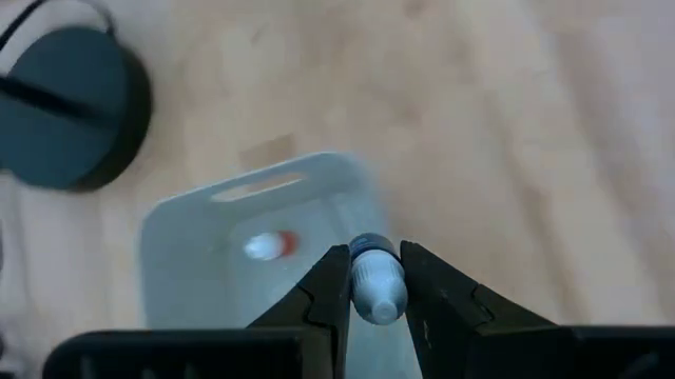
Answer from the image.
point 648,243 camera range:
19.4cm
estimated depth of point 383,122:
24.4cm
lens-to-point 245,317 distance:
24.7cm
point 362,337 depth (from camera):
22.6cm
point 129,237 camera depth:
28.7cm
depth of point 152,306:
18.2cm
